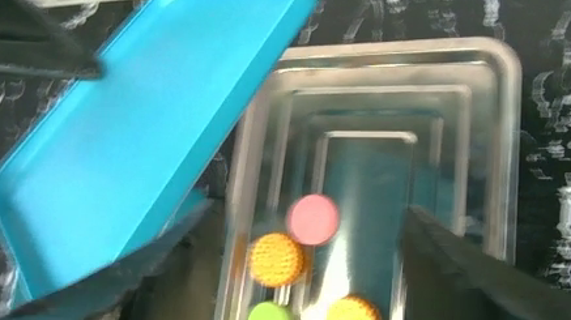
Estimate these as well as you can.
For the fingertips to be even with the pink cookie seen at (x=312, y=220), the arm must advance 16.8 cm.
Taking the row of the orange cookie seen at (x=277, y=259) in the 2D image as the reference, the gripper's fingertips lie above it.
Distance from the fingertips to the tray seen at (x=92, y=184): 14.7 cm.
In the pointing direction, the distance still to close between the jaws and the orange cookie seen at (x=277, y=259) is 14.0 cm.
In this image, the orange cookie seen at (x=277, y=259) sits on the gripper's left.
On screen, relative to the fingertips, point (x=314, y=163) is higher.
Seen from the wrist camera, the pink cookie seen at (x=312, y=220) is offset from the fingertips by 0.2 cm right.
